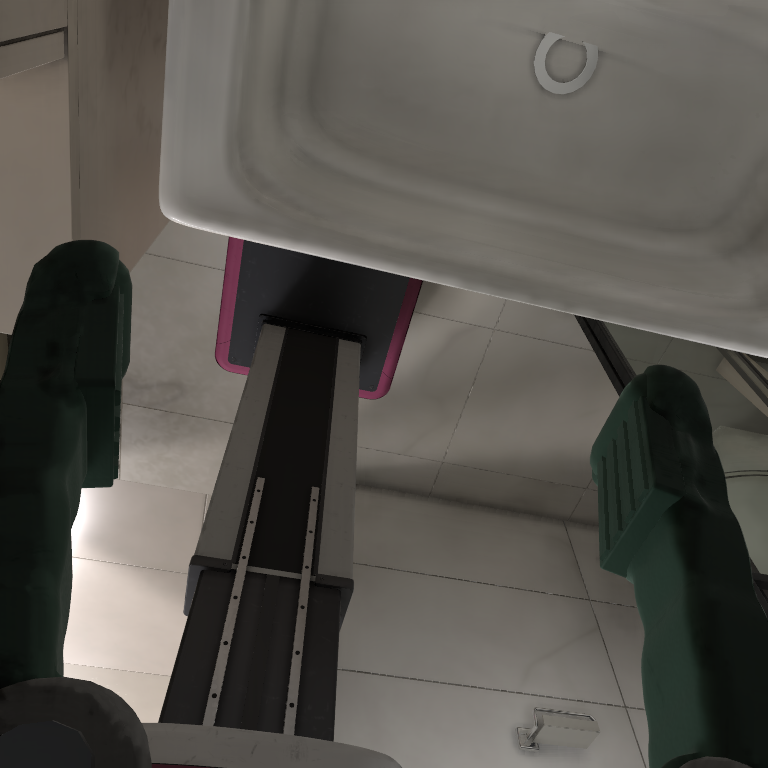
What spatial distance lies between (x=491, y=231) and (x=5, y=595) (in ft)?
2.044

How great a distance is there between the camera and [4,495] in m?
0.073

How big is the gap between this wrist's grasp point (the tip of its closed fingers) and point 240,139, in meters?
0.478

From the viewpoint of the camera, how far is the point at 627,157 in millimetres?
656

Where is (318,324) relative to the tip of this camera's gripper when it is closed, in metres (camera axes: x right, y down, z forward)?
(-0.134, -0.118, 1.179)

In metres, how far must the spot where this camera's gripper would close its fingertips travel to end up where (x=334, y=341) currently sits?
1.171

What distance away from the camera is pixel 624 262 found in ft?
2.183

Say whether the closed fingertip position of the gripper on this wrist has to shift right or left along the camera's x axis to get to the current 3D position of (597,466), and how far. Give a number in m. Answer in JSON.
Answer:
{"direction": "right", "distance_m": 0.047}

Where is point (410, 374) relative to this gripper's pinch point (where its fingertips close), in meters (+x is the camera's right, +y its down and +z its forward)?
(0.070, -0.021, 1.539)

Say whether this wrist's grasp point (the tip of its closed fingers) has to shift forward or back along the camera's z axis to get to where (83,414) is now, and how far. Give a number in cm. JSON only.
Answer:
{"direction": "back", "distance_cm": 4.4}

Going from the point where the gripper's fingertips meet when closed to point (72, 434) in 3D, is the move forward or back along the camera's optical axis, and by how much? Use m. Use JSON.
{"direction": "back", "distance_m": 0.050}

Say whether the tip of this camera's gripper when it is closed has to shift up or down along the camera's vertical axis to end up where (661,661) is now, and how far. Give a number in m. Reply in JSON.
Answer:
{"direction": "down", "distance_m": 0.043}

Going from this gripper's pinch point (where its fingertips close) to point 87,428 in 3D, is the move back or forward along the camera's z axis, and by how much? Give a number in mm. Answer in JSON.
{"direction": "back", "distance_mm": 40}

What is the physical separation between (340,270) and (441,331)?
43.2 centimetres

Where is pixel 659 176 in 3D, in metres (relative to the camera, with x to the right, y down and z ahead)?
(0.287, -0.216, 0.667)

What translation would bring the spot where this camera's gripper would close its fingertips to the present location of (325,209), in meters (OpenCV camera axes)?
(-0.054, -0.157, 0.458)

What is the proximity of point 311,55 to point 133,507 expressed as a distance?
165.1cm

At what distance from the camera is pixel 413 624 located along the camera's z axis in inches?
60.37

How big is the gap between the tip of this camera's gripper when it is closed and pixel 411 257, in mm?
473

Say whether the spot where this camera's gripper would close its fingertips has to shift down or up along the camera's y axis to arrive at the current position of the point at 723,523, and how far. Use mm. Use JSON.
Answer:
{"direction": "down", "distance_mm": 27}
